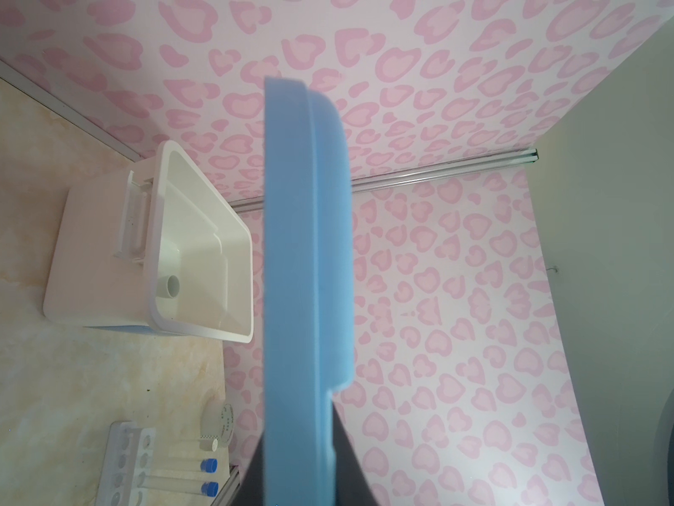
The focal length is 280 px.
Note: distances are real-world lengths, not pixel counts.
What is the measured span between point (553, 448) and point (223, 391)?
0.88 meters

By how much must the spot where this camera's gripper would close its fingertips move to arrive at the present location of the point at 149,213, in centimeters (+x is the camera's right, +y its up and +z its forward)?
(-21.2, 9.5, 21.8)

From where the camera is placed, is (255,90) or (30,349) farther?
(255,90)

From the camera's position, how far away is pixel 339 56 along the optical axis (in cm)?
43.5

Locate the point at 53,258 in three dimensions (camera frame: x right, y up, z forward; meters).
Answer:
(-0.374, -0.007, 0.326)

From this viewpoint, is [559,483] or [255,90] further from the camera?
[559,483]

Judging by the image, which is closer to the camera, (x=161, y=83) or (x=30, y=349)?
(x=30, y=349)

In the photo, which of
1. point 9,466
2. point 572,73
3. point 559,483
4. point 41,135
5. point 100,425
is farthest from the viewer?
point 559,483

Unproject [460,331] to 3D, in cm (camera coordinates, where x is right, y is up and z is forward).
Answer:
(34.0, -20.6, 84.9)

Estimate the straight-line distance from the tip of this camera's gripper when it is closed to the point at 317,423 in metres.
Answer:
0.05

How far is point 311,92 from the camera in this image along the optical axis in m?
0.06

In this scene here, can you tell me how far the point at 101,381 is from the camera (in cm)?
38.1

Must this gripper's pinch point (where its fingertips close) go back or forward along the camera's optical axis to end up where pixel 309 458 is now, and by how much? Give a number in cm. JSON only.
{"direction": "back", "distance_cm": 4.3}

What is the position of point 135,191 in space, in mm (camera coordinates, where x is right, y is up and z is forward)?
(-245, 70, 314)

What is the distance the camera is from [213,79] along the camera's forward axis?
0.41m

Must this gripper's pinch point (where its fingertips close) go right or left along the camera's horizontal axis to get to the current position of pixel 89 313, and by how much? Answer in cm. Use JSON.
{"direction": "left", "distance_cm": 27.8}

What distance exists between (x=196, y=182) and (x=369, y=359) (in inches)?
25.73

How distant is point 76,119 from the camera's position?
1.308ft

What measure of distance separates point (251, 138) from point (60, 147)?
319 millimetres

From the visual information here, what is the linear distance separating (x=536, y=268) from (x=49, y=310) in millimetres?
1058

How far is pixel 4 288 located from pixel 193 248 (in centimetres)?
34.2

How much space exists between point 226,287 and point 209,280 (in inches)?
1.72

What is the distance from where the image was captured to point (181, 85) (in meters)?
0.41

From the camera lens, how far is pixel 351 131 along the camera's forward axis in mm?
635

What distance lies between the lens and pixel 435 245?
87.6 cm

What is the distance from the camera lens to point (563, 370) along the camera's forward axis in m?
0.83

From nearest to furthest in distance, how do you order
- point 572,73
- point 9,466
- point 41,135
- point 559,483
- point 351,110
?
point 9,466 → point 41,135 → point 351,110 → point 572,73 → point 559,483
